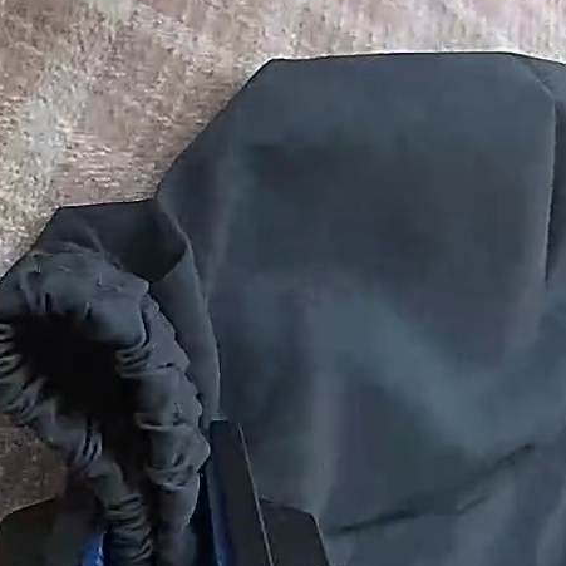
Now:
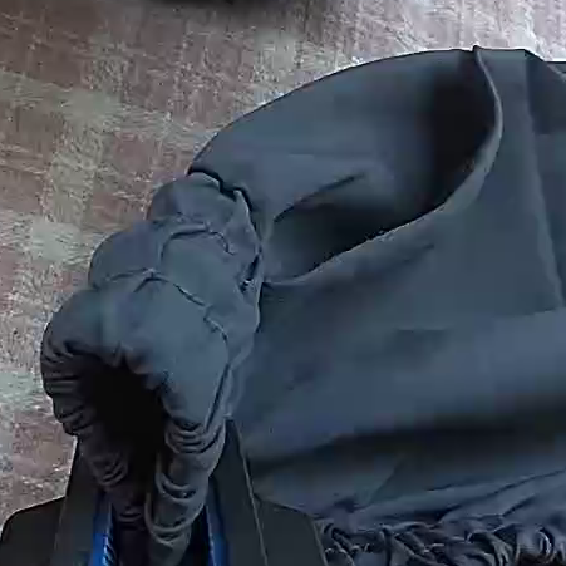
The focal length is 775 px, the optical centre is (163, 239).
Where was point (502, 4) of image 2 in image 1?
out of view
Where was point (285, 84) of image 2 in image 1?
out of view
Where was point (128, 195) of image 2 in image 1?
out of view
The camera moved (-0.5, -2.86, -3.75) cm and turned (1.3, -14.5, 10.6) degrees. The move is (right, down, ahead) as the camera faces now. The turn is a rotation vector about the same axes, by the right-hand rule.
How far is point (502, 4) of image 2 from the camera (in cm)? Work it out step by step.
Same point in image 1: out of view, so can't triangulate
Estimated depth ~ 24.7 cm
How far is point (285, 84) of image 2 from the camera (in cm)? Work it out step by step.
Same point in image 1: out of view, so can't triangulate
Estimated depth ~ 21.7 cm
